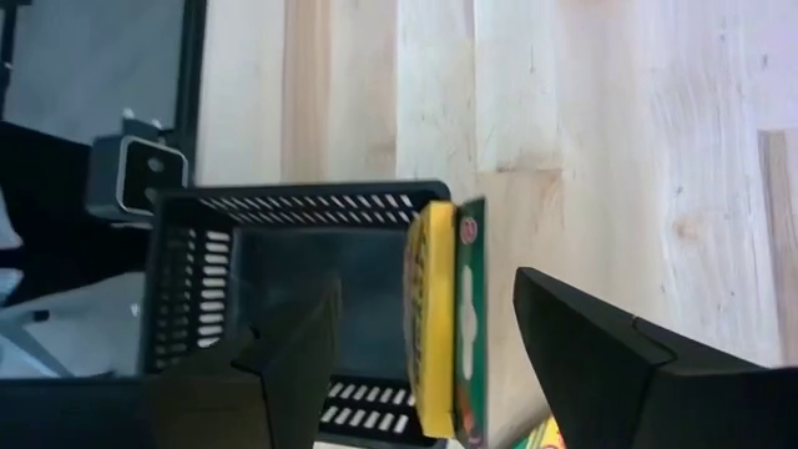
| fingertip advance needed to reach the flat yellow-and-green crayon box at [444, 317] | 1 cm |
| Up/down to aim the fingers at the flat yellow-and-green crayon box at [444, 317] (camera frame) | down |
